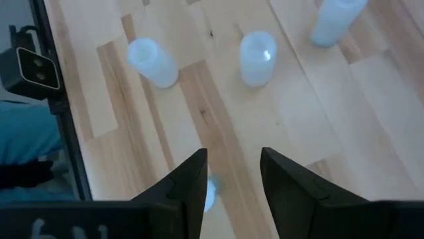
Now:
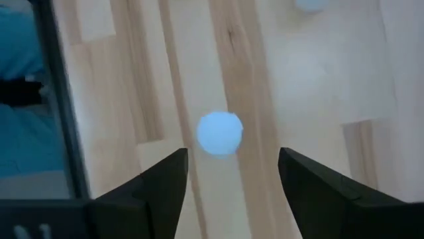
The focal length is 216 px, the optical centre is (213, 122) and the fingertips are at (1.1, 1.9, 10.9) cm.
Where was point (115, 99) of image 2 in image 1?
[122, 177]
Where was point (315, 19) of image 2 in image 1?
[264, 91]
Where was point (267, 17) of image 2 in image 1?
[228, 95]
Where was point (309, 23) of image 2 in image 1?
[260, 94]
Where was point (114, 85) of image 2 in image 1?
[120, 167]
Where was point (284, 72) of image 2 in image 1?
[248, 132]
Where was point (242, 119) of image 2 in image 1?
[220, 180]
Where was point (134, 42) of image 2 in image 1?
[132, 131]
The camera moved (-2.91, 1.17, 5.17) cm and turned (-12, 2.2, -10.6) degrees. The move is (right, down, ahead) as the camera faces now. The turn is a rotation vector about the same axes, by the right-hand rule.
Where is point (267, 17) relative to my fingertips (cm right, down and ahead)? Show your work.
In image 1: (228, 95)
Lens distortion: small
With the camera's turn undone = (228, 95) rotated by (12, -2.2, 10.6) degrees = (229, 50)
Disparity in x = 229 - 267 = -38 px
Pixels from centre = 229 - 213 = 16 px
Depth = (focal length * move right - pixels from centre * move ahead) / disparity = (216 * (-2.91) - 16 * 5.17) / (-38) = (-628.56 - 82.72) / (-38) = -711.28 / (-38) = 18.7 cm
Right of the camera = (x - centre x) * depth / focal length = (267 - 213) * 18.7 / 216 = 4.7 cm
Down from the camera = (y - centre y) * depth / focal length = (17 - 122) * 18.7 / 216 = -9.1 cm
From the fingertips = (right, down, depth) - fingertips = (4.7, -9.1, 18.7) - (1.1, 1.9, 10.9) = (3.6, -11.0, 7.8) cm
Between the fingers? no
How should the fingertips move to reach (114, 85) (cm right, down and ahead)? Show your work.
In image 1: (120, 167)
Lens distortion: small
With the camera's turn undone = (120, 167) rotated by (12, -2.2, 10.6) degrees = (109, 103)
Disparity in y = 103 - 85 = 18 px
Pixels from centre = 103 - 122 = -19 px
Depth = (focal length * move down - pixels from centre * move ahead) / disparity = (216 * 1.17 - (-19) * 5.17) / 18 = (252.72 - (-98.23)) / 18 = 350.95 / 18 = 19.5 cm
Right of the camera: about -9.1 cm
Down from the camera: about -3.4 cm
From the fingertips = (right, down, depth) - fingertips = (-9.1, -3.4, 19.5) - (1.1, 1.9, 10.9) = (-10.2, -5.3, 8.6) cm
Between the fingers? no
